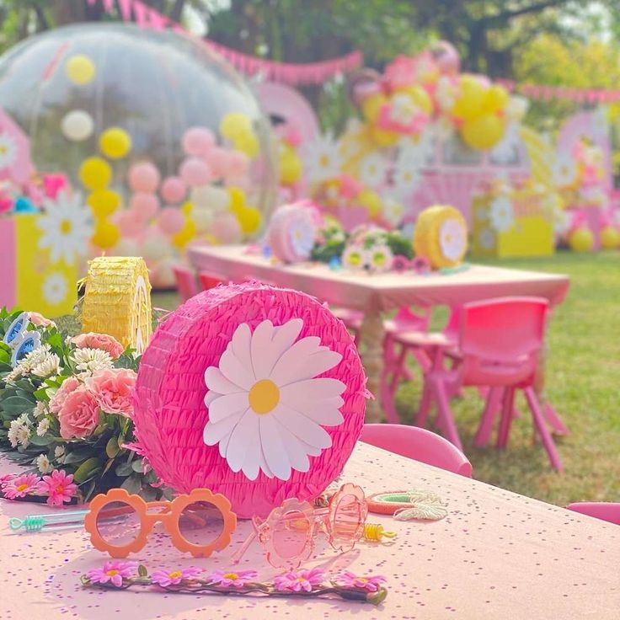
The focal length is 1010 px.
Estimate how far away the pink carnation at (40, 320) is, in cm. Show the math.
Edge pixels: (29, 312), (54, 326)
Actual size ≈ 7.5 cm
Apparent size = √((54 − 29)² + (326 − 312)²) = 29 px
Distance = focal length × actual size ÷ apparent size = 1010 × 7.5 ÷ 29 = 261.2 cm
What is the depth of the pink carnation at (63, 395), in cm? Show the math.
Edge pixels: (76, 377), (50, 411)
Actual size ≈ 8.4 cm
Apparent size = √((76 − 50)² + (411 − 377)²) = 43 px
Distance = focal length × actual size ÷ apparent size = 1010 × 8.4 ÷ 43 = 197.3 cm
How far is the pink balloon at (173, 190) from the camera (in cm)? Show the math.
Edge pixels: (173, 176), (173, 204)
Actual size ≈ 30.0 cm
Apparent size = 204 − 176 = 28 px
Distance = focal length × actual size ÷ apparent size = 1010 × 30.0 ÷ 28 = 1082.1 cm
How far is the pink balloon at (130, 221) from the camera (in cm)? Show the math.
Edge pixels: (122, 210), (134, 236)
Actual size ≈ 30.1 cm
Apparent size = √((134 − 122)² + (236 − 210)²) = 29 px
Distance = focal length × actual size ÷ apparent size = 1010 × 30.1 ÷ 29 = 1048.3 cm
